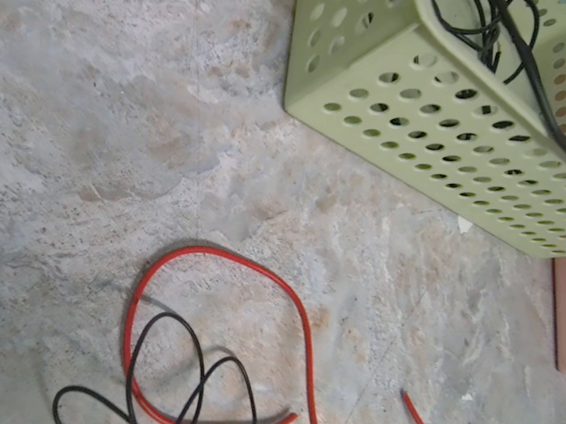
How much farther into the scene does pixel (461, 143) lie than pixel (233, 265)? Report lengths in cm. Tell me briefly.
Approximately 4.7 cm.
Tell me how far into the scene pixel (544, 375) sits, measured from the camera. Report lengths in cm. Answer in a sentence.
Pixel (544, 375) sits about 37.6 cm away.
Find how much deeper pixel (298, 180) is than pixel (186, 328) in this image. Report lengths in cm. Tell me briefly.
About 6.4 cm further away.
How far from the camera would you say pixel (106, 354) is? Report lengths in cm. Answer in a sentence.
The camera is 15.0 cm from pixel (106, 354).
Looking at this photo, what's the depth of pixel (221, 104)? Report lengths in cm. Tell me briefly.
About 21.5 cm from the camera.
